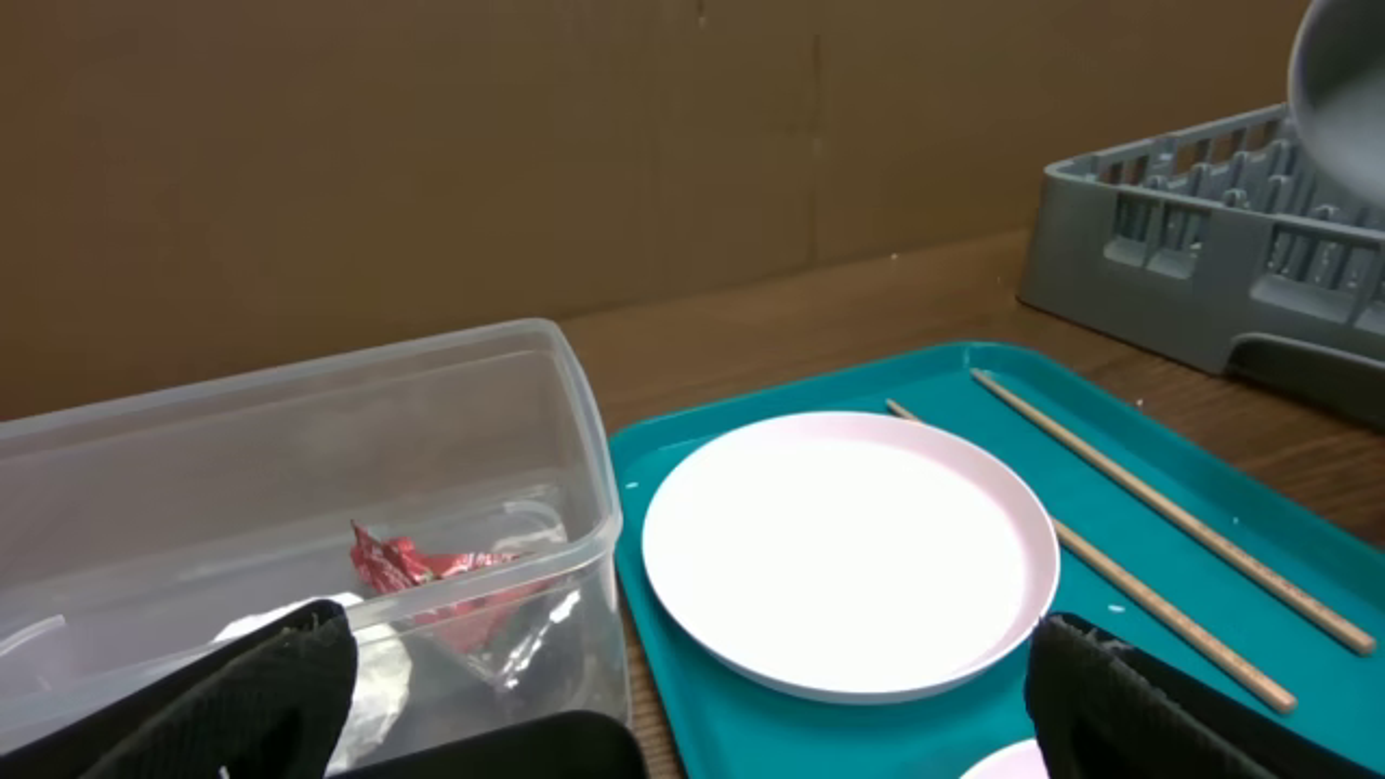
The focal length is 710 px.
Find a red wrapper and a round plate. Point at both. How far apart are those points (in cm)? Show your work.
Red wrapper: pixel (397, 570), depth ≈ 34.1 cm
Round plate: pixel (853, 542), depth ≈ 34.2 cm
Offset across the image ≈ 22.3 cm
Depth offset = 34.2 − 34.1 = 0.1 cm
Straight-line distance = √(offset across the image² + depth offset²) = √(22.3² + 0.1²) = 22.3 cm
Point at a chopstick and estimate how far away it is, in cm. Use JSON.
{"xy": [1306, 604], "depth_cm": 28.6}
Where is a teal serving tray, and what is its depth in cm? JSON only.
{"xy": [758, 734], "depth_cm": 26.5}
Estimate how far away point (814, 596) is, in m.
0.316
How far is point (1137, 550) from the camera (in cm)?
32.6
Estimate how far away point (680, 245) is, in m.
0.617
